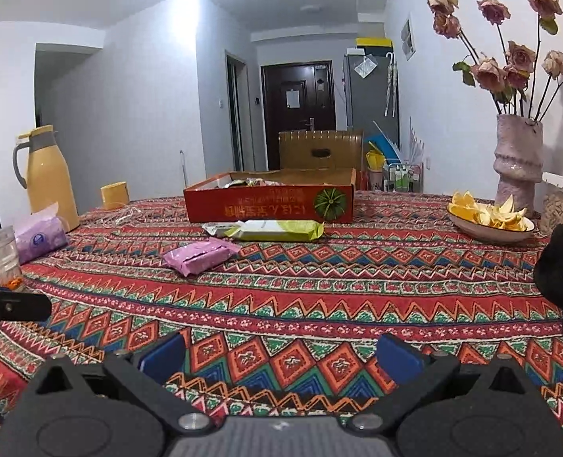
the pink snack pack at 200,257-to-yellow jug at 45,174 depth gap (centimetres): 22.4
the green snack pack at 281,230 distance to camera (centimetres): 44.6
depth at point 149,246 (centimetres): 47.7
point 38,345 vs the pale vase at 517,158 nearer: point 38,345
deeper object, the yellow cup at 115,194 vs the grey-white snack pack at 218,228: yellow cup
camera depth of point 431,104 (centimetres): 160.8
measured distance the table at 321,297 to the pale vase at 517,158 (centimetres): 57.5
